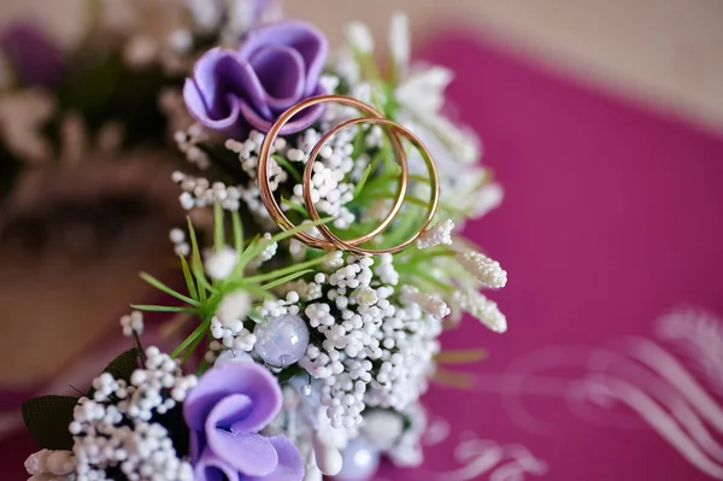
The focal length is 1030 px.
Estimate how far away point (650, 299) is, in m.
0.20
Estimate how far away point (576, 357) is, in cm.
19.3
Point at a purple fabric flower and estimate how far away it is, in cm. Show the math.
Position in the image: (259, 81)
Opposite edges: (189, 111), (325, 50)
Size in pixels = √((325 − 189)² + (111 − 50)²) = 149 px
True size ≈ 2.2 cm
Distance from the camera = focal length × true size / size in pixels = 1030 × 2.2 / 149 = 15.2 cm
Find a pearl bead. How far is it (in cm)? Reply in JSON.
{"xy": [282, 340], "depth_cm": 13.7}
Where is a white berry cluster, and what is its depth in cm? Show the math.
Position in the image: (347, 336)
Opposite edges: (338, 426), (356, 257)
Size in pixels = √((356 − 338)² + (426 − 257)²) = 170 px
True size ≈ 2.3 cm
Distance from the camera = focal length × true size / size in pixels = 1030 × 2.3 / 170 = 13.9 cm
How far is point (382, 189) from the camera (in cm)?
15.5
